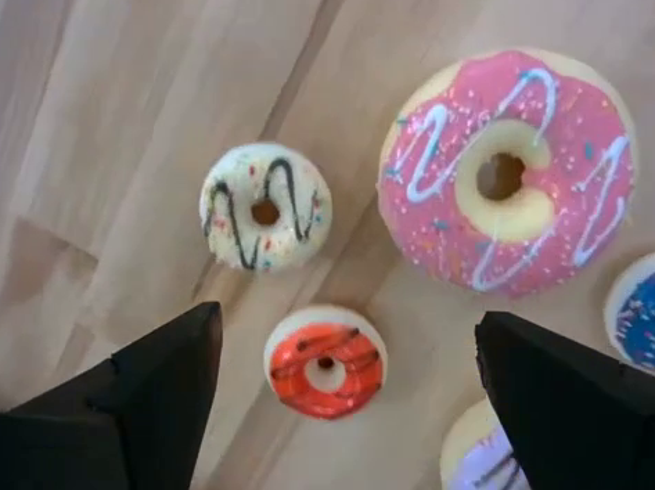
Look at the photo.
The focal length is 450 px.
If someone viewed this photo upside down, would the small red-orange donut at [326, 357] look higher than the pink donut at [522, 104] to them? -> yes
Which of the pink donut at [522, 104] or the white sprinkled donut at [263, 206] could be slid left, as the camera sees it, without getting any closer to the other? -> the white sprinkled donut
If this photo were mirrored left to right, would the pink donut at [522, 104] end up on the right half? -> no
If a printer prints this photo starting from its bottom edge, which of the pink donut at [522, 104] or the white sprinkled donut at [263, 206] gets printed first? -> the white sprinkled donut
